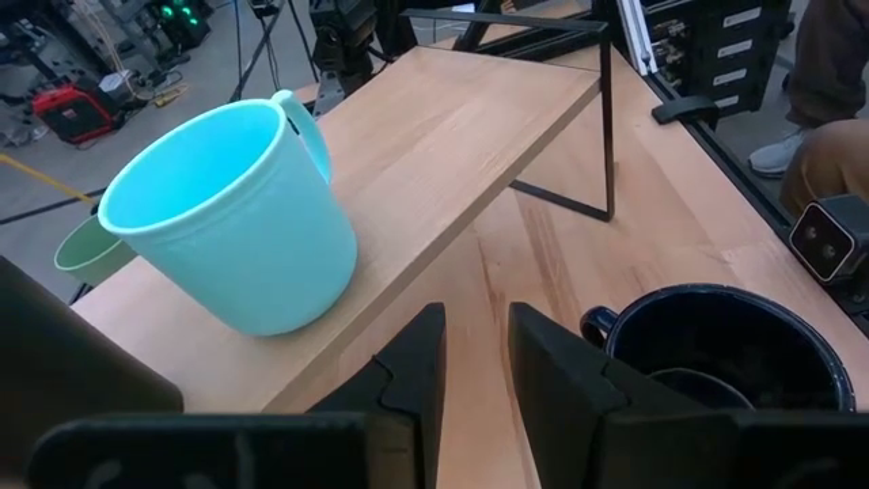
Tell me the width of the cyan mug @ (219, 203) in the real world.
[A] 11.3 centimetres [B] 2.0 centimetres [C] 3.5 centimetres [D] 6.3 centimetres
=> A
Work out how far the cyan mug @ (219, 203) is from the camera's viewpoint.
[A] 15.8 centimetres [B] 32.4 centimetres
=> A
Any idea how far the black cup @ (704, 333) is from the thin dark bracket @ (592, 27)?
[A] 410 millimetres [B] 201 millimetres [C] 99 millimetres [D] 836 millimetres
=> B
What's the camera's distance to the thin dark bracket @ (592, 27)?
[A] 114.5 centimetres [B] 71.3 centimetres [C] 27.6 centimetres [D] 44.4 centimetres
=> C
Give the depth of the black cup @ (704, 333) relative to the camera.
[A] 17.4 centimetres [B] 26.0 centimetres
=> B
